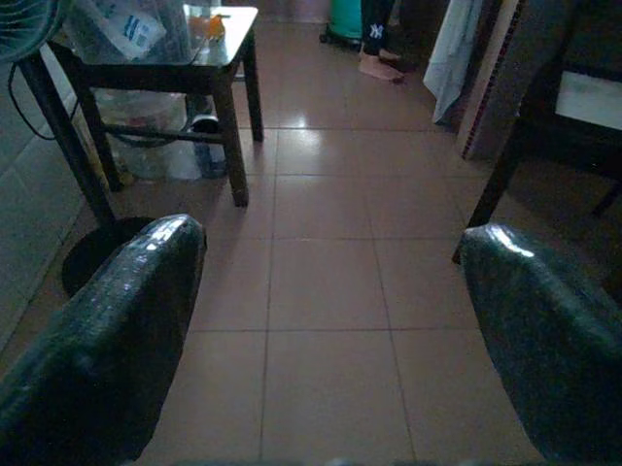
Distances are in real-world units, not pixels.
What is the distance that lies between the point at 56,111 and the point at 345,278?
68.4cm

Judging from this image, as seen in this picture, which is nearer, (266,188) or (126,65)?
(126,65)

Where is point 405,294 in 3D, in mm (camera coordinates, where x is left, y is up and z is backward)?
(-221, -156, -925)

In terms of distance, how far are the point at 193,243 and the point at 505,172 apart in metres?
0.82

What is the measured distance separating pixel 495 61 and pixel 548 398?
1.22m

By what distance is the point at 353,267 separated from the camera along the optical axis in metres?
0.97

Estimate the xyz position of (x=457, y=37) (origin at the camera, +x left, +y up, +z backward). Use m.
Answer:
(-0.444, 0.588, -1.187)

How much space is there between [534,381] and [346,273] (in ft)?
2.94

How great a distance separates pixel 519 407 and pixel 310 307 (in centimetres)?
83.9

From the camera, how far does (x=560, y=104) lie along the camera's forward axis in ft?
2.45

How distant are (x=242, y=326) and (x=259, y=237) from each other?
0.26 metres

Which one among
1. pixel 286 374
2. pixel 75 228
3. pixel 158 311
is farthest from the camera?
pixel 75 228

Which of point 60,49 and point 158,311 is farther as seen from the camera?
point 60,49

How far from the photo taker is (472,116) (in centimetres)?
122.1

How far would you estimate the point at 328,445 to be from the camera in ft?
2.34

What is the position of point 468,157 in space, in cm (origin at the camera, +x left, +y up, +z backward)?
(-51.5, 23.4, -127.9)

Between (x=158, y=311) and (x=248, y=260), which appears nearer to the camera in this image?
(x=158, y=311)

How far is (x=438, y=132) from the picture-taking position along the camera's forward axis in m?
1.38

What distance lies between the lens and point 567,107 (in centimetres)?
74.1

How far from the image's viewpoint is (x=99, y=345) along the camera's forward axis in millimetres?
58

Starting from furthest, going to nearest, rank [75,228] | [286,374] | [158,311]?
[75,228], [286,374], [158,311]

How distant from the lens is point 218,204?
111.7cm

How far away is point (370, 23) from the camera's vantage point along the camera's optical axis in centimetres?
158.4
